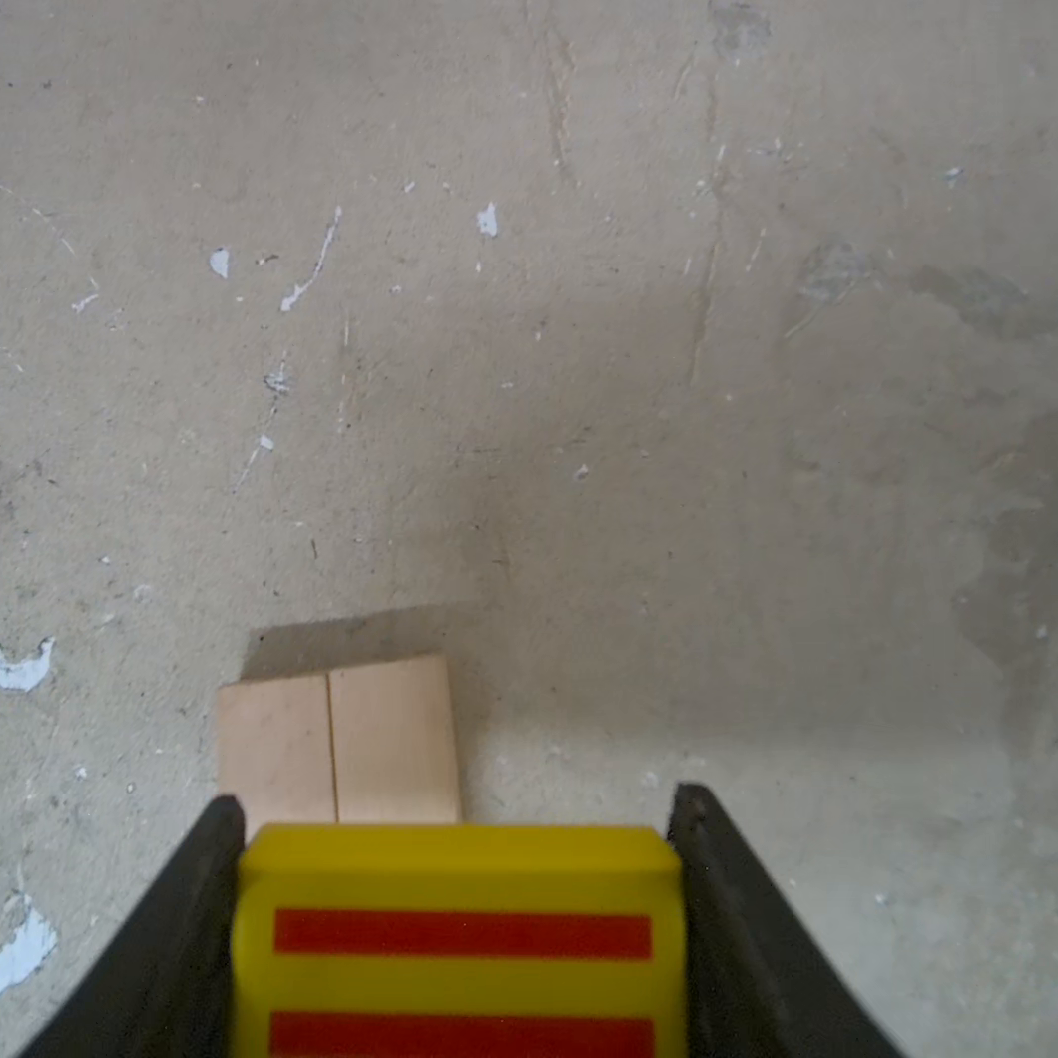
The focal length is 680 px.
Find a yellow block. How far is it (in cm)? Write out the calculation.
Position in the image: (500, 926)
Opposite edges: (232, 941), (684, 941)
Span in the image = 684 - 232 = 452 px
Physical span ≈ 5.2 cm
Depth = focal length * physical span / span in the image = 680 * 5.2 / 452 = 7.8 cm
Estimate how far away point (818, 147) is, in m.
0.177
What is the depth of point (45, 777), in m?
0.157
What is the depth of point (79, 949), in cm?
15.0
